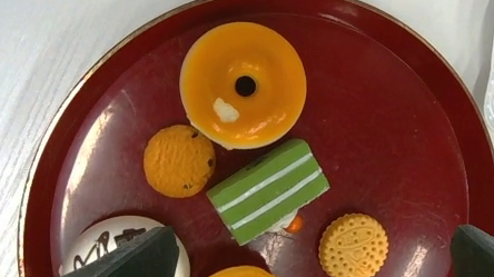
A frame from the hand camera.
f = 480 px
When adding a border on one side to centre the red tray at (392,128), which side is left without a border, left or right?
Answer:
left
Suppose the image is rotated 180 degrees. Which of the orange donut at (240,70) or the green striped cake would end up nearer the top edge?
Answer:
the green striped cake
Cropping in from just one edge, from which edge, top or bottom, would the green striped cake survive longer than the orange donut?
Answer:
top
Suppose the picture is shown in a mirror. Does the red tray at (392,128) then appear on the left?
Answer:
yes
